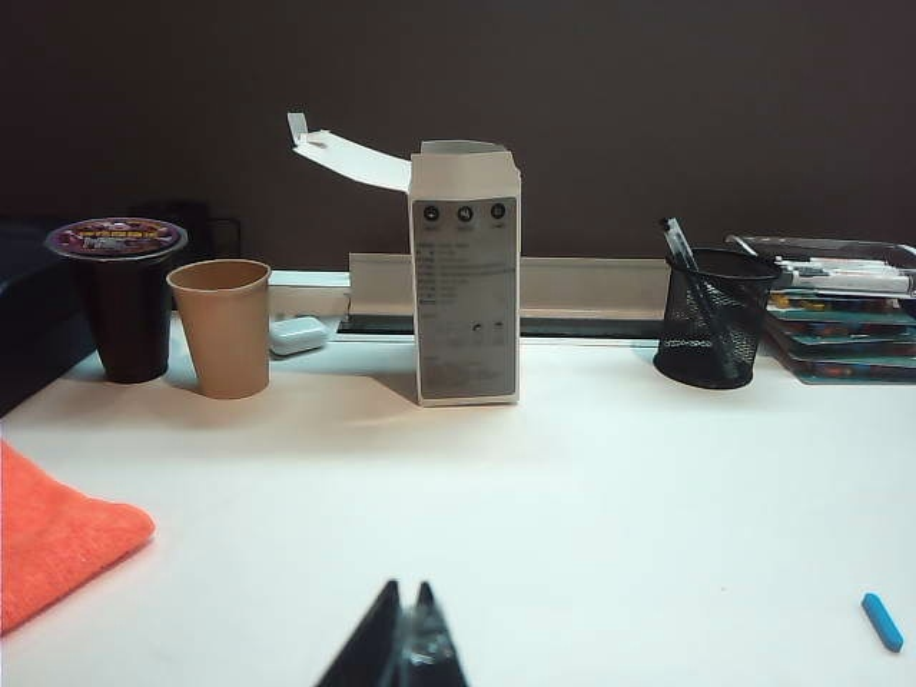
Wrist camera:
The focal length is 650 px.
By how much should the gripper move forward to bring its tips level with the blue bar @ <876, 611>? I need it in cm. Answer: Approx. 15.5 cm.
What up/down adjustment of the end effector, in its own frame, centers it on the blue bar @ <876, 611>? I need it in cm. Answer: Down 19.3 cm.
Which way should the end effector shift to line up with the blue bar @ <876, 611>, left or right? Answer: Right.
